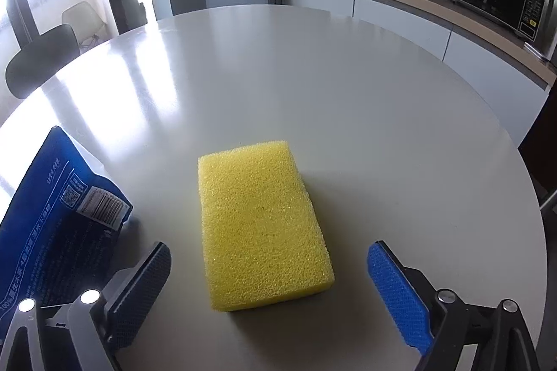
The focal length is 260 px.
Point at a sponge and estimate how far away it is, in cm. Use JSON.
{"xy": [263, 224], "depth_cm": 12.5}
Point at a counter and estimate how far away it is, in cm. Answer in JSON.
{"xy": [355, 98], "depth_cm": 23.7}
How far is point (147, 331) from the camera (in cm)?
11.3
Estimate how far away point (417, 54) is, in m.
0.314
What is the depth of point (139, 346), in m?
0.107
